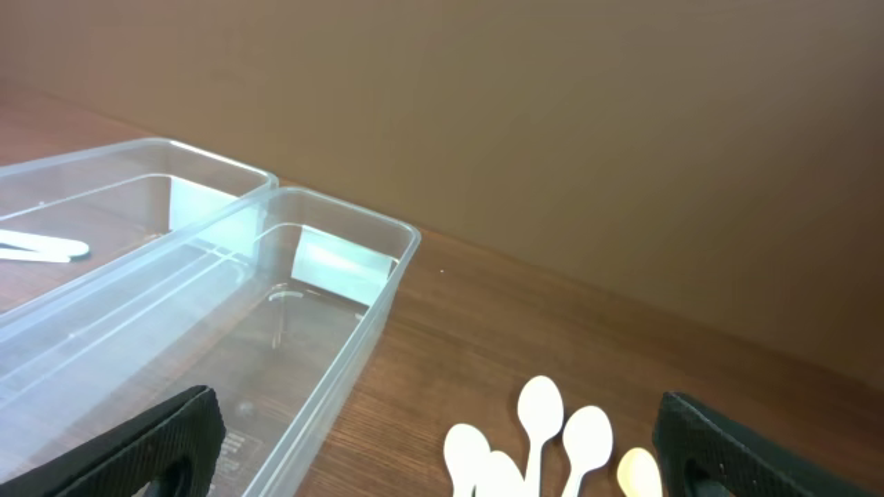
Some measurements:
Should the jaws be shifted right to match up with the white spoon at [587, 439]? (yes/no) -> yes
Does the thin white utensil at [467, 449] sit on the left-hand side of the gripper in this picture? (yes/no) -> no
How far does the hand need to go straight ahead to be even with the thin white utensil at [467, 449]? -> around 15.8 cm
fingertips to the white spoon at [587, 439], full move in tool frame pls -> 11.6 cm right, 21.1 cm down and 18.4 cm forward
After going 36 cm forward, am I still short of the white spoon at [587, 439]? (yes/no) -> no
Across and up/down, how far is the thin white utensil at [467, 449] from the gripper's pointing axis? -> 2.0 cm right and 19.2 cm down
